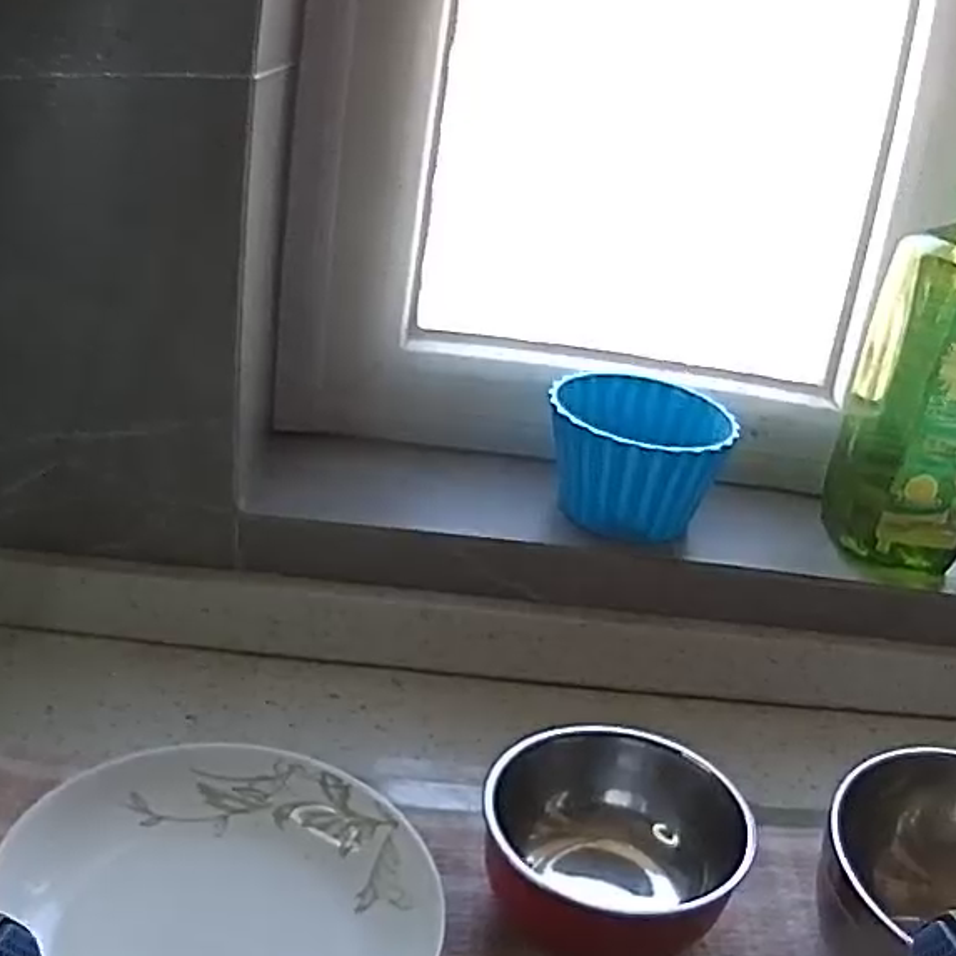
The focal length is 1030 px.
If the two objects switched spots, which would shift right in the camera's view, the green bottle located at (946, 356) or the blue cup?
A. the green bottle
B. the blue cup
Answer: B
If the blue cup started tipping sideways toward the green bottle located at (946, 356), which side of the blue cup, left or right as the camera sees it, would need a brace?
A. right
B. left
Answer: A
